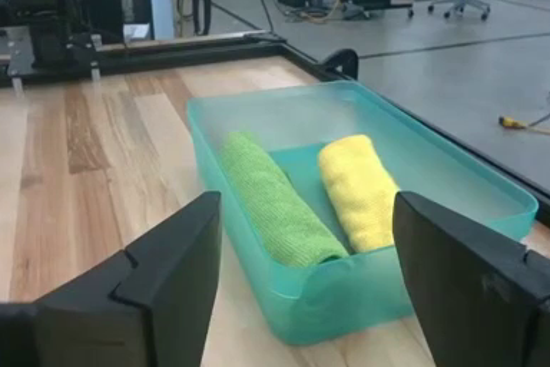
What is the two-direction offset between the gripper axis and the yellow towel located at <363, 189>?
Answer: 6.8 cm right, 11.9 cm down.
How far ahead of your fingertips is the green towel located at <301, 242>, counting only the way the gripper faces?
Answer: 14.5 cm.
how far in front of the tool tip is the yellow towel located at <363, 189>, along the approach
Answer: 23.1 cm.
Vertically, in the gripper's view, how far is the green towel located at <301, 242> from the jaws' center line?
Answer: 10.9 cm down.
